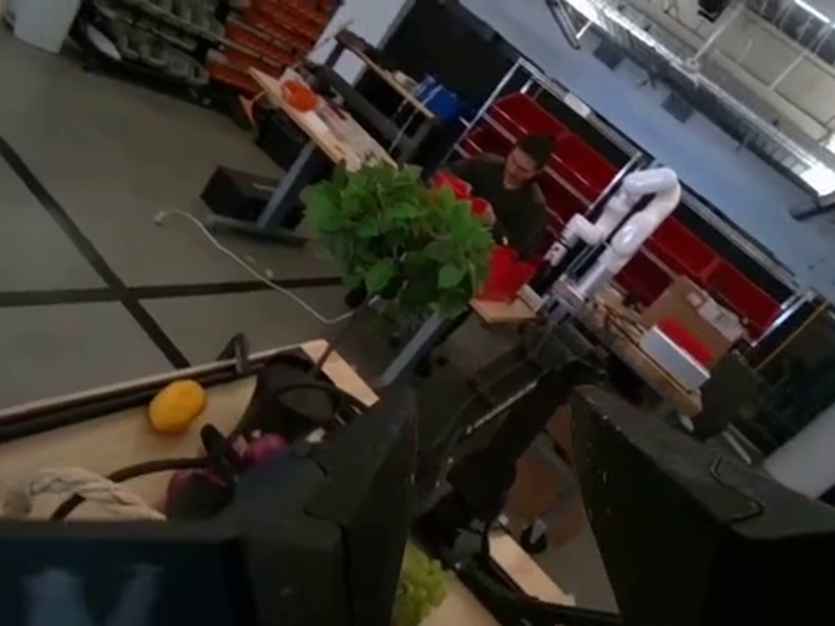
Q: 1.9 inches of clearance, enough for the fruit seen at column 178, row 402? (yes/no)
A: No.
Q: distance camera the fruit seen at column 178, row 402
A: Around 680 millimeters.
